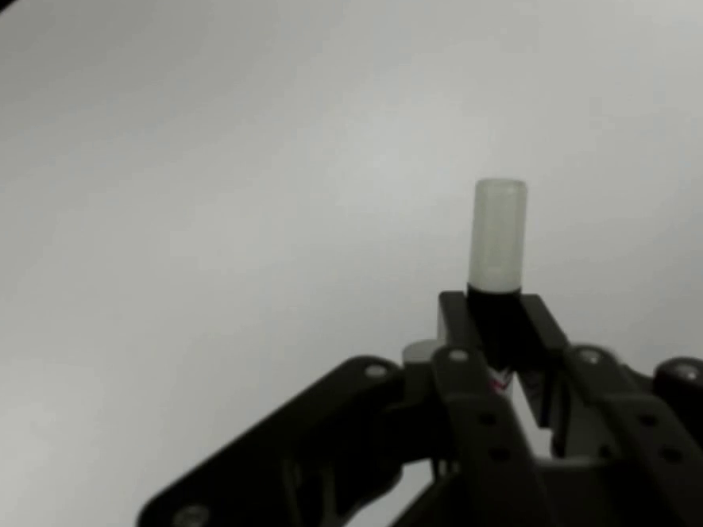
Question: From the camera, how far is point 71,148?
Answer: 33.6 cm.

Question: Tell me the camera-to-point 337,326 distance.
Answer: 31.4 cm.

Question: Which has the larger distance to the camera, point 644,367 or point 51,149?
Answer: Point 51,149.

